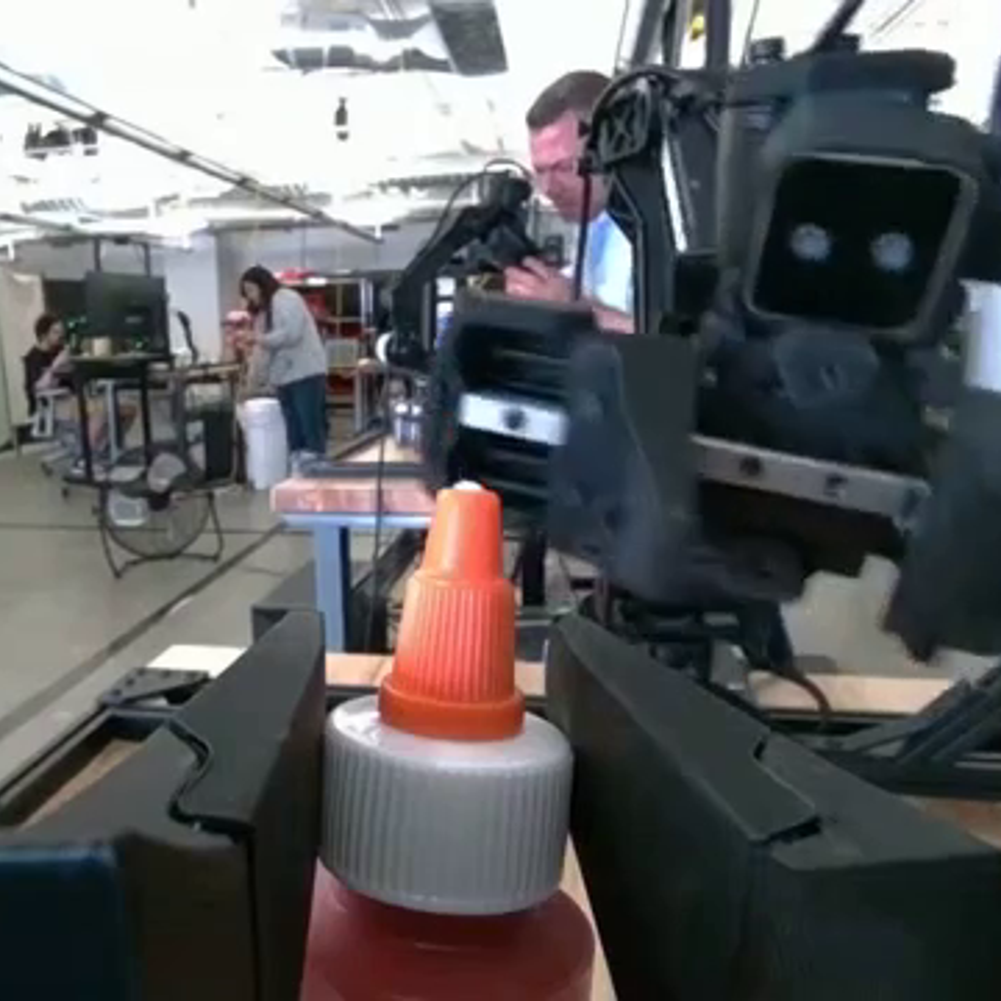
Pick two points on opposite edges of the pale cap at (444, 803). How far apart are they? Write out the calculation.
Physical size ~ 1.6 cm
Endpoints: (431, 913), (452, 739)
Size in pixels = sqrt((452 - 431)**2 + (913 - 739)**2) = 175 px
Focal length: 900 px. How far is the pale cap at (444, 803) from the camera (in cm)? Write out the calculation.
Depth = focal length * physical size / size in pixels = 900 * 1.6 / 175 = 8.2 cm
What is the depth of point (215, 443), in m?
5.579
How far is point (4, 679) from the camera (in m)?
3.079
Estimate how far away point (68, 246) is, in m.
5.680
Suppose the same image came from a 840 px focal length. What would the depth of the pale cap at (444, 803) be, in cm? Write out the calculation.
Depth = focal length * physical size / size in pixels = 840 * 1.6 / 175 = 7.7 cm
